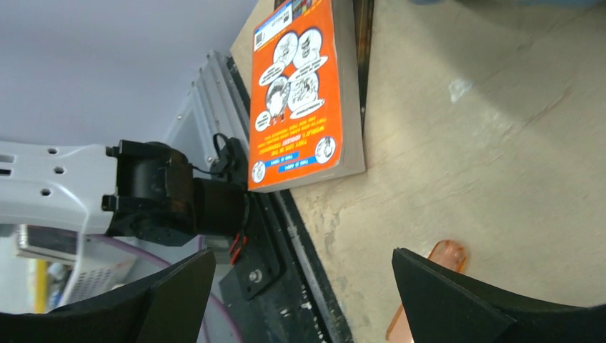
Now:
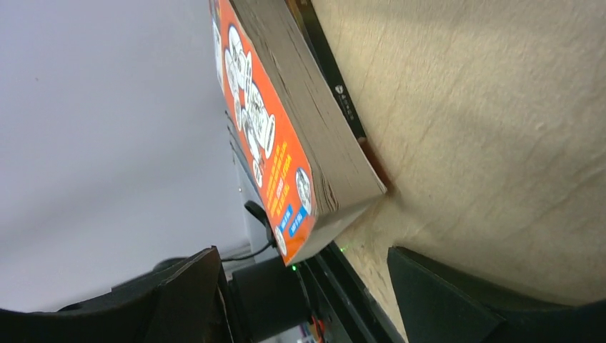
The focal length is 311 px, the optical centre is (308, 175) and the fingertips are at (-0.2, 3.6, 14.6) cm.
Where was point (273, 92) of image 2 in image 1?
[336, 90]
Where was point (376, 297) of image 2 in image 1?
[309, 229]
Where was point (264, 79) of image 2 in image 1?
[333, 79]
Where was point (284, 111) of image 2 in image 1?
[339, 104]
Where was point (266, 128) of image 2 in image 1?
[307, 102]
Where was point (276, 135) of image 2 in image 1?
[317, 111]
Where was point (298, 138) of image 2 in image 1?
[341, 122]
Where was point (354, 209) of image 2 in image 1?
[346, 172]
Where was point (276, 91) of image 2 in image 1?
[340, 91]
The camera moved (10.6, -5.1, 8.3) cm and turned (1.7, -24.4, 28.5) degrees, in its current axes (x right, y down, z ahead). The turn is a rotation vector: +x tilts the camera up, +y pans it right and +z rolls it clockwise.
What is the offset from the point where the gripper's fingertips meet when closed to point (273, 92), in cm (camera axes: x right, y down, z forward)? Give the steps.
Same point in image 1: (336, 90)
Lens distortion: small
With the camera's turn undone = (336, 90) rotated by (-1.7, 24.4, -28.5) degrees = (427, 53)
Shift in x = 427 - 273 = 154 px
Pixels from centre = 427 - 308 = 119 px
Depth = (focal length · move right - pixels from centre · move ahead) / shift = (311 · 10.6 - 119 · 8.3) / 154 = (3296.6 - 987.7) / 154 = 2308.9 / 154 = 15.0 cm
Right of the camera = (x - centre x) · depth / focal length = (273 - 308) · 15.0 / 311 = -1.7 cm
Down from the camera = (y - centre y) · depth / focal length = (92 - 175) · 15.0 / 311 = -4.0 cm
From the fingertips = (right, down, depth) - fingertips = (-1.7, -4.0, 15.0) - (-0.2, 3.6, 14.6) = (-1.5, -7.6, 0.4) cm
Between the fingers? no
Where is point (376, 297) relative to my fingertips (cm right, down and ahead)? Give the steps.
Same point in image 1: (309, 229)
Lens distortion: small
With the camera's turn undone = (309, 229) rotated by (-1.7, 24.4, -28.5) degrees = (478, 202)
Shift in x = 478 - 376 = 102 px
Pixels from centre = 478 - 308 = 170 px
Depth = (focal length · move right - pixels from centre · move ahead) / shift = (311 · 10.6 - 170 · 8.3) / 102 = (3296.6 - 1411) / 102 = 1885.6 / 102 = 18.5 cm
Right of the camera = (x - centre x) · depth / focal length = (376 - 308) · 18.5 / 311 = 4.0 cm
Down from the camera = (y - centre y) · depth / focal length = (297 - 175) · 18.5 / 311 = 7.3 cm
From the fingertips = (right, down, depth) - fingertips = (4.0, 7.3, 18.5) - (-0.2, 3.6, 14.6) = (4.2, 3.7, 3.9) cm
Between the fingers? no
